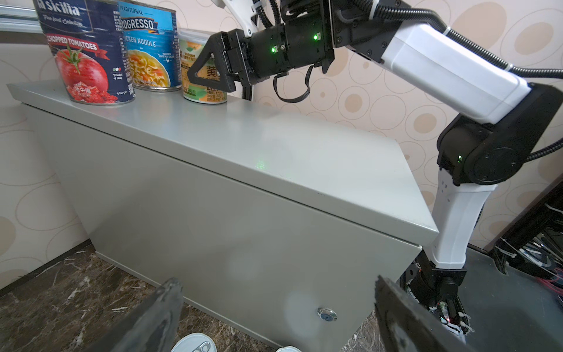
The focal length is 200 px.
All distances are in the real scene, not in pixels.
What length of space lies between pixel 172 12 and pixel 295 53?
0.713 feet

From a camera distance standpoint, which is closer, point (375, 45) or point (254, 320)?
point (375, 45)

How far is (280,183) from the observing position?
0.626ft

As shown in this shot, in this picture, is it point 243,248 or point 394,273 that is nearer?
point 394,273

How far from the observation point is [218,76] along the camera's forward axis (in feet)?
0.983

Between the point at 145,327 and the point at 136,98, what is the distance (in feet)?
1.059

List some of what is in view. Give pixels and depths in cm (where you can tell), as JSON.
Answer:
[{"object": "translucent white lid", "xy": [196, 33]}, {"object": "small lock", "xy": [326, 314], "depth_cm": 26.4}]

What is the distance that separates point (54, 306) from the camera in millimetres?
369

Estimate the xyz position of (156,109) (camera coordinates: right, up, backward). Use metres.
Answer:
(-0.171, 0.086, -0.274)

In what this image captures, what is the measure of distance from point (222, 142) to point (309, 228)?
0.132m

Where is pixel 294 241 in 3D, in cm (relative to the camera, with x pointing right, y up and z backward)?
(1.8, -6.9, -22.1)

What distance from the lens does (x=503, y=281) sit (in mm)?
571

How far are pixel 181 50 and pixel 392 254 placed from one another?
0.365 meters

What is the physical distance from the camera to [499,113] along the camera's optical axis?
0.248 meters

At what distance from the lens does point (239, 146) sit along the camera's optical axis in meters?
0.226

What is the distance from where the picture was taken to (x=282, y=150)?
0.235 metres

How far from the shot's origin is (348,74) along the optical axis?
0.658 m
